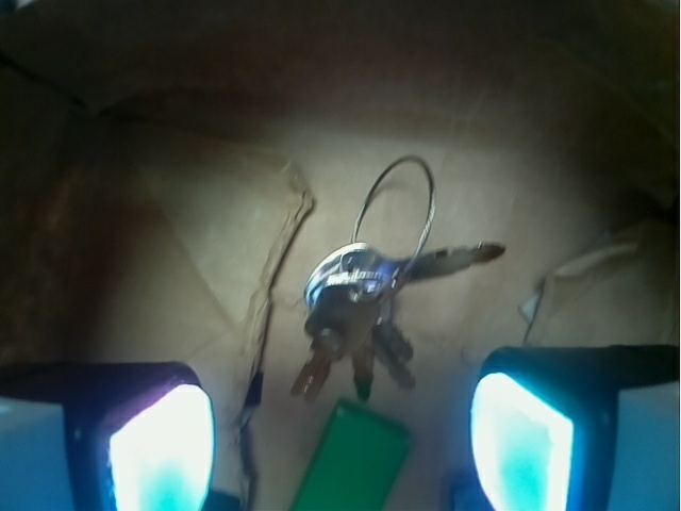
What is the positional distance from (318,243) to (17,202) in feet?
0.375

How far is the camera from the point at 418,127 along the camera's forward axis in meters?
0.132

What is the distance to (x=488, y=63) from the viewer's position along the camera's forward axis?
0.109 meters

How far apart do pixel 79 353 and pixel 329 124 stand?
5.59 inches

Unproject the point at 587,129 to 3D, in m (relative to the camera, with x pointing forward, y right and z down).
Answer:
(0.118, 0.094, -0.047)

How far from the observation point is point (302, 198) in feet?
0.452

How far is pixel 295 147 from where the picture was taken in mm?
140

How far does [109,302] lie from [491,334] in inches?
6.10

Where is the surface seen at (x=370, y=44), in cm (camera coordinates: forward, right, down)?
(11.2, 1.5, -7.1)

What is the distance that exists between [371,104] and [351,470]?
13.5cm

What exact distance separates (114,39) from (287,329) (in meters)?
0.113

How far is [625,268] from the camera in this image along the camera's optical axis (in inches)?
4.88

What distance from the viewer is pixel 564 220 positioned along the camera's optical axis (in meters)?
0.130

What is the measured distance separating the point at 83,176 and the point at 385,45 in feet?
0.430

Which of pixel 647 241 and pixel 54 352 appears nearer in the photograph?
pixel 647 241

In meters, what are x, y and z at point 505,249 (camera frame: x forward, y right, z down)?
(0.132, 0.070, -0.004)

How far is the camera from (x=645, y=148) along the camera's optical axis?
114 millimetres

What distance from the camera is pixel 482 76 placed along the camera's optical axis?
114 mm

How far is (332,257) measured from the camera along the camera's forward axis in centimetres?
13.7
